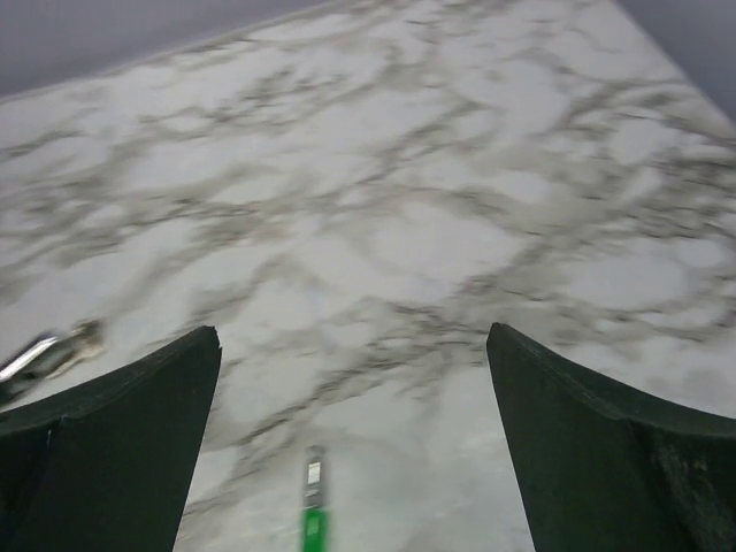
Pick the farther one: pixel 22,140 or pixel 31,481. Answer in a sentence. In this photo, of pixel 22,140 and pixel 31,481, the more distant one is pixel 22,140.
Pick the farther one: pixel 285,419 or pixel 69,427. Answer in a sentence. In this photo, of pixel 285,419 and pixel 69,427, the more distant one is pixel 285,419.
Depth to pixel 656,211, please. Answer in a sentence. Pixel 656,211 appears at a camera distance of 31.5 cm.
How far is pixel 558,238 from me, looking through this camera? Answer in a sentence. Pixel 558,238 appears at a camera distance of 31.3 cm.
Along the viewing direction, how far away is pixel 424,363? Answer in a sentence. The camera is separated from pixel 424,363 by 28.3 cm.
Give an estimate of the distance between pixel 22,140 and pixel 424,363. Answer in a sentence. The actual distance between pixel 22,140 and pixel 424,363 is close to 43.7 cm.
